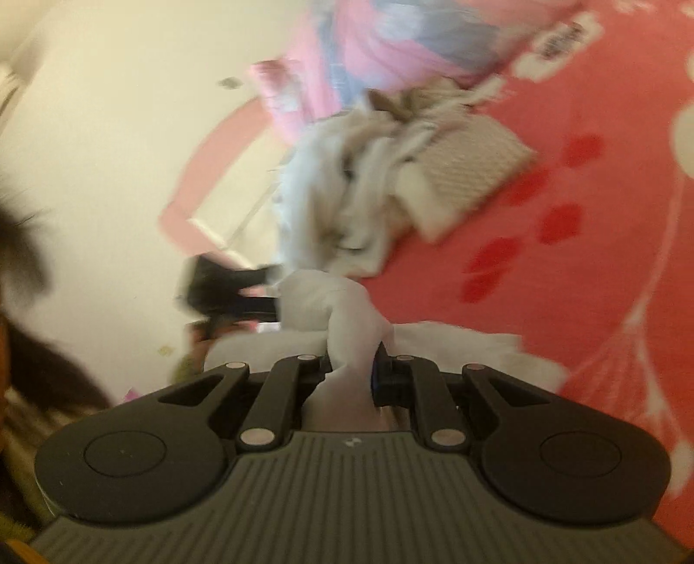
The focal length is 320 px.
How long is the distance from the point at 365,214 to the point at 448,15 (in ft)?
1.638

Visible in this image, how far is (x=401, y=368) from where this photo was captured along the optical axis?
9.8cm

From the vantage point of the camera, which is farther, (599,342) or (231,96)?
(231,96)

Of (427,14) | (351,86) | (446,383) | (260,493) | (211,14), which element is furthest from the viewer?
(211,14)

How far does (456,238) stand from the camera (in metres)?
0.346

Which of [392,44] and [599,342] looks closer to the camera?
[599,342]

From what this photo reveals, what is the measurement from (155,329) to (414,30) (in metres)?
1.358

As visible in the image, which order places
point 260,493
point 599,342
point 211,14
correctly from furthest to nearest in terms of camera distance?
point 211,14 > point 599,342 > point 260,493

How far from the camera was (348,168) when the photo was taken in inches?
18.05

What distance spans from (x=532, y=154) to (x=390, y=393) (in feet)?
1.092

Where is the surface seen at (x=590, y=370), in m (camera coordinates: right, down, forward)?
(0.126, 0.055, 0.128)

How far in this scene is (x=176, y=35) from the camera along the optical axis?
41.45 inches

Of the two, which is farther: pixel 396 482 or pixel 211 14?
pixel 211 14

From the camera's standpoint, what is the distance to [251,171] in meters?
1.138

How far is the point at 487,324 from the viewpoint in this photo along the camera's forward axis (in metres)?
0.224

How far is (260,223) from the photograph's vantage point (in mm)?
1141

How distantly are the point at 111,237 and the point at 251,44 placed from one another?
40.93 inches

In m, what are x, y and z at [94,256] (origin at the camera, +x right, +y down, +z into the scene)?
(-1.100, -0.042, 1.064)

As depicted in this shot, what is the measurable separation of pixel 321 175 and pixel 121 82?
4.350 feet

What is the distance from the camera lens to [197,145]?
112.9cm

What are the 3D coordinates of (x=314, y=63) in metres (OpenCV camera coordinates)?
(-0.099, -0.553, 0.755)

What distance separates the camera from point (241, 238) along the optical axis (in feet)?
3.726

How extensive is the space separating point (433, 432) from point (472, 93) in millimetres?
693
